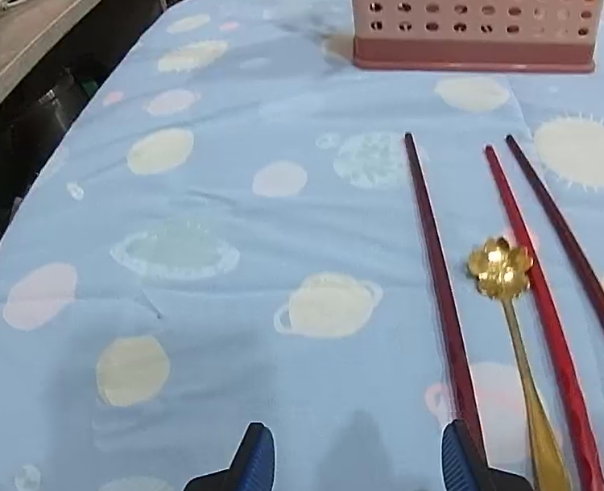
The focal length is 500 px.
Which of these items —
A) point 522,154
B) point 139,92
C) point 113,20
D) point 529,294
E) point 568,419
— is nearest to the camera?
point 568,419

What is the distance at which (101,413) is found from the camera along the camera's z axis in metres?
0.187

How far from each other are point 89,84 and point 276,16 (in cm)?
37.1

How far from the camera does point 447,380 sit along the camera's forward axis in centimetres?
17.6

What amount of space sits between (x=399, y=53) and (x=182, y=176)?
174mm

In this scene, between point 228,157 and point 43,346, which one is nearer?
point 43,346

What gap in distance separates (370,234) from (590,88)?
210 mm

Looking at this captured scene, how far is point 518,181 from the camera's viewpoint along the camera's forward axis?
0.242 meters

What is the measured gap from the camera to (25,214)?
290 millimetres

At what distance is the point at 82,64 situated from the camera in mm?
633

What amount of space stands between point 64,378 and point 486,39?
1.076 feet

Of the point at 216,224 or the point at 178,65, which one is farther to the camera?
the point at 178,65

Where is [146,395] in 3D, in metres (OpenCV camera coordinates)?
(-0.065, 0.060, 0.191)

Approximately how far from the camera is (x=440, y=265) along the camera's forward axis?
211 millimetres

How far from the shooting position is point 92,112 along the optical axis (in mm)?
366

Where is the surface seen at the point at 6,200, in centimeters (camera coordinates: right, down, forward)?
(-39.9, -7.1, 58.3)

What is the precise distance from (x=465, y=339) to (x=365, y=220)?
0.259ft

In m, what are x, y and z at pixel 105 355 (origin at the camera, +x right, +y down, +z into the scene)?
(-0.089, 0.047, 0.207)

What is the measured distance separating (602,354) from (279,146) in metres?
0.205

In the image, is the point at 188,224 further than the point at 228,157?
No

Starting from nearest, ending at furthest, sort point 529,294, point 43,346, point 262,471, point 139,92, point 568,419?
point 262,471 → point 568,419 → point 529,294 → point 43,346 → point 139,92

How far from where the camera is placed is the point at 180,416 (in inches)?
7.17

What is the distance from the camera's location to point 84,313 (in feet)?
0.740
